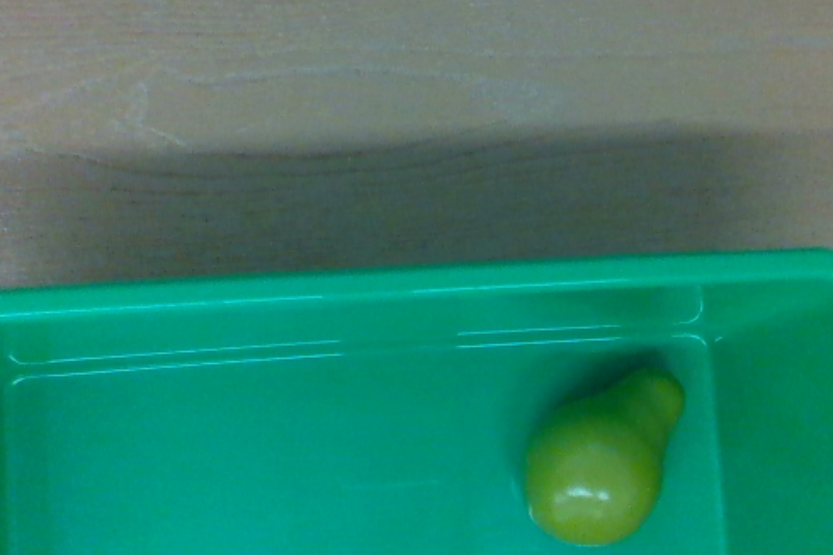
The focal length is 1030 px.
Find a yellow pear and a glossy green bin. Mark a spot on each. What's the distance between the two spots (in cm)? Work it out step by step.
Yellow pear: pixel (595, 457), depth ≈ 45.8 cm
Glossy green bin: pixel (259, 474), depth ≈ 50.4 cm
Offset across the image ≈ 15.9 cm
Depth offset = 50.4 - 45.8 = 4.6 cm
Straight-line distance = √(offset across the image² + depth offset²) = √(15.9² + 4.6²) = 16.6 cm
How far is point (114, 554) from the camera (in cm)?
49.6
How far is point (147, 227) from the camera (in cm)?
50.8
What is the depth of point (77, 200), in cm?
50.6
